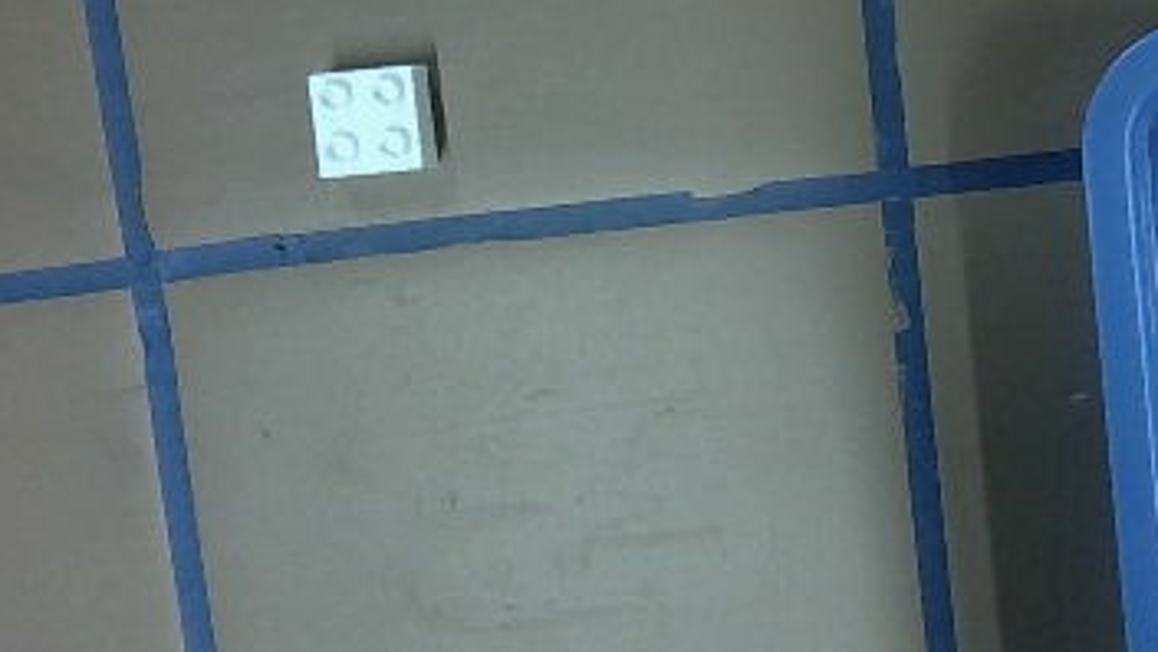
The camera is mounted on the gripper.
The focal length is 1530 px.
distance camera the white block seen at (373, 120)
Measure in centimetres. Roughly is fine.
That's 46 cm.
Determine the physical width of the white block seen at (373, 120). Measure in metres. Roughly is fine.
Close to 0.04 m.
